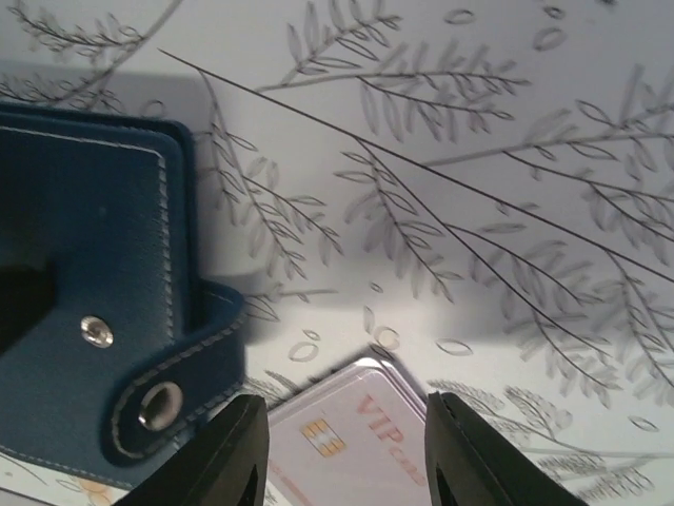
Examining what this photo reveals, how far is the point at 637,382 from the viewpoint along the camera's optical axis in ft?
0.331

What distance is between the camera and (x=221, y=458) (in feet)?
0.221

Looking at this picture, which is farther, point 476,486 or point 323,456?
point 323,456

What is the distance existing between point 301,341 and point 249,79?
65mm

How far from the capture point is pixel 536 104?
0.285 ft

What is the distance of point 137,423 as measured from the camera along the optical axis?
3.62 inches

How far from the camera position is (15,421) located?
13.6 centimetres

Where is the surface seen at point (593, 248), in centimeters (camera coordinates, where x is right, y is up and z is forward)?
(5.4, 0.1, 9.3)

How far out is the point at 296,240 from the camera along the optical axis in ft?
0.361

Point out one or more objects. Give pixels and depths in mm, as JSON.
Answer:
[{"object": "card holder", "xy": [42, 212], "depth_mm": 107}]

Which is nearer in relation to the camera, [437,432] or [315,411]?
[437,432]

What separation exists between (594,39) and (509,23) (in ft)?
0.050

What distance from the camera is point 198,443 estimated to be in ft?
0.230

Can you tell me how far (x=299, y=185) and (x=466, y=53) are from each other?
1.75 inches

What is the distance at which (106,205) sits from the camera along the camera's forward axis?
0.332ft

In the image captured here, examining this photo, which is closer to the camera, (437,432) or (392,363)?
(437,432)

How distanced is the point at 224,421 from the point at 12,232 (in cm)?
7.7

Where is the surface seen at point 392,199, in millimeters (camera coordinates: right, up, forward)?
(12, 12, 100)
